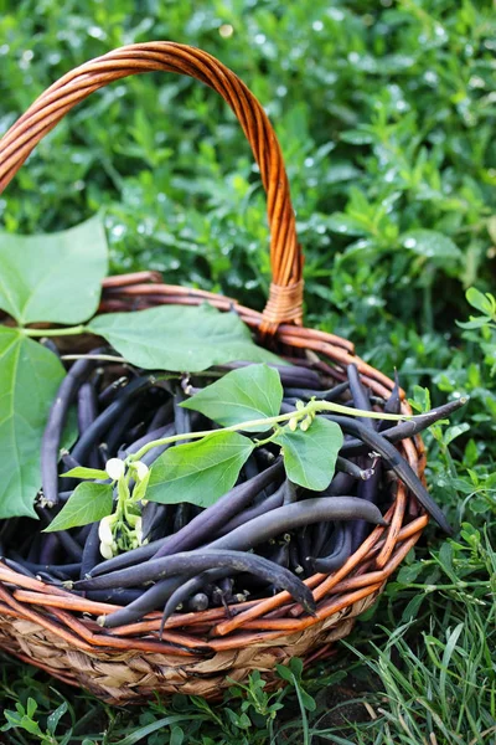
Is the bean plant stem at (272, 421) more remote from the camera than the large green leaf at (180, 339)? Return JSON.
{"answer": false}

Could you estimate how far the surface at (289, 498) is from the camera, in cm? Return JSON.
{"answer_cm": 63.3}

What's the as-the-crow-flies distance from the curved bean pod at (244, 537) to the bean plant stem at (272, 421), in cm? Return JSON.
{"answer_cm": 6.1}

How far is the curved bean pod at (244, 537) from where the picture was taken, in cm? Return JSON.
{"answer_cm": 61.2}

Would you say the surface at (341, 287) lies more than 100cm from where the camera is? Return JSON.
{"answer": false}

